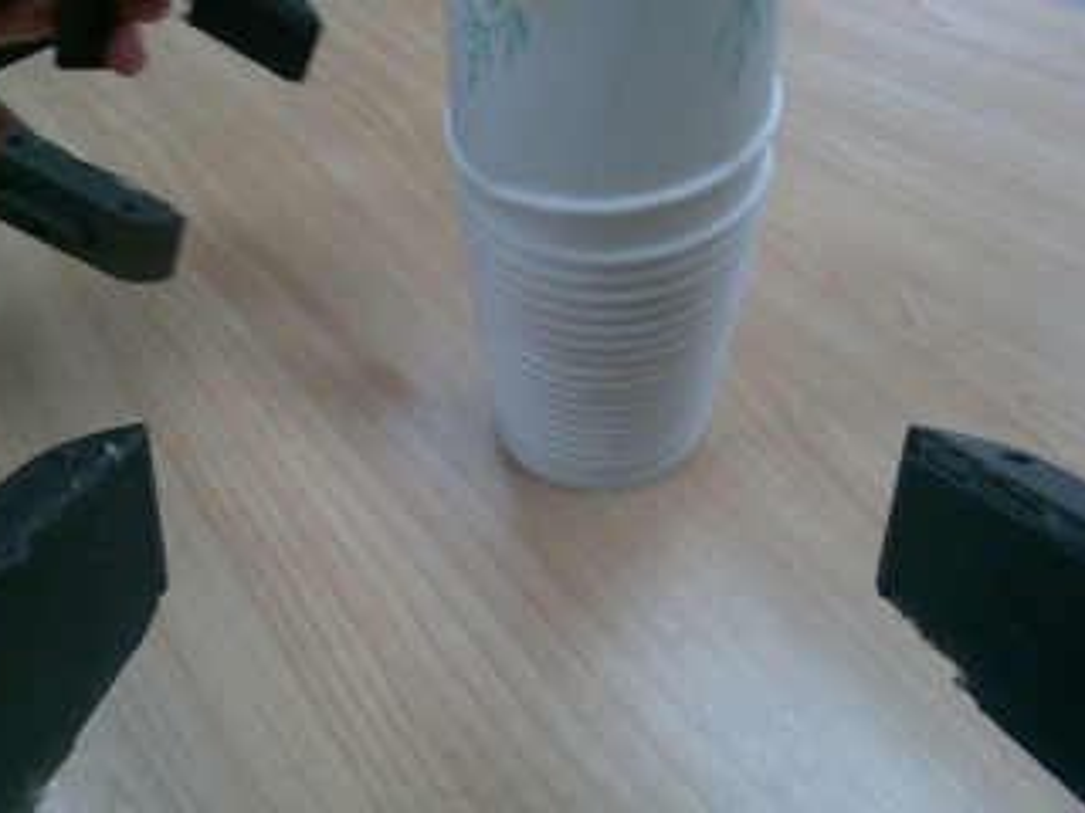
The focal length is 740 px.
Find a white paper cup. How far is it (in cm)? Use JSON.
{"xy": [612, 93], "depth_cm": 12.7}
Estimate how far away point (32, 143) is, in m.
0.16
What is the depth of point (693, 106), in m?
0.13
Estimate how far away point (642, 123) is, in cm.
13.1
